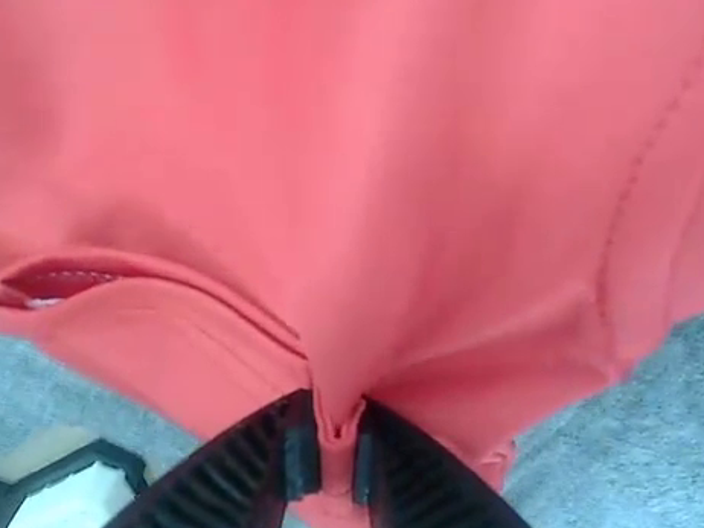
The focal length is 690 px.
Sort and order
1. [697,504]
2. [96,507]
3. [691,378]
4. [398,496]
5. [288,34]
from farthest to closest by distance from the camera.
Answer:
1. [96,507]
2. [697,504]
3. [691,378]
4. [288,34]
5. [398,496]

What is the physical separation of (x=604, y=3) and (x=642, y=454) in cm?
12.0

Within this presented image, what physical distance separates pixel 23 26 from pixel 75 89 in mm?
14

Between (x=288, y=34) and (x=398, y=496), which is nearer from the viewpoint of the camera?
(x=398, y=496)

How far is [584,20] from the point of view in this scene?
0.365 feet

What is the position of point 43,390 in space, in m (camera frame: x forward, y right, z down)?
(0.215, -0.095, 0.039)

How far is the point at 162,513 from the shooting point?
0.311 ft

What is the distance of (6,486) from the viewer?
0.255 meters

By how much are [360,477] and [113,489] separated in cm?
14.0

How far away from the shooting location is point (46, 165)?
15.0 cm

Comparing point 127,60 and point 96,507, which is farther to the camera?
point 96,507

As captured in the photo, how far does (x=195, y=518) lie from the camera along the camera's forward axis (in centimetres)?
9.5

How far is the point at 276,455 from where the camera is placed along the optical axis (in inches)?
4.42

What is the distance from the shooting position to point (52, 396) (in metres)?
0.216

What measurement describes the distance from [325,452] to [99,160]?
0.077 m

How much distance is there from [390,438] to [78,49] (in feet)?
0.308

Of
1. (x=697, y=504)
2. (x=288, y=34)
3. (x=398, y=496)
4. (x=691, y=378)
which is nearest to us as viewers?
(x=398, y=496)

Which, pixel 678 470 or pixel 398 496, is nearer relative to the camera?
pixel 398 496

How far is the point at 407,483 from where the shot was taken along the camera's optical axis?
104mm

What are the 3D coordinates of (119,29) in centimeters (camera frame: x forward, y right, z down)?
(13.2, -4.3, -4.3)

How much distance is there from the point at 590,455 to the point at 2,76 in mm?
166

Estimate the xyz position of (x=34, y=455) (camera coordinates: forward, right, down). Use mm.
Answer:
(239, -110, 66)

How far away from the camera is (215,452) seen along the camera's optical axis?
4.33 inches
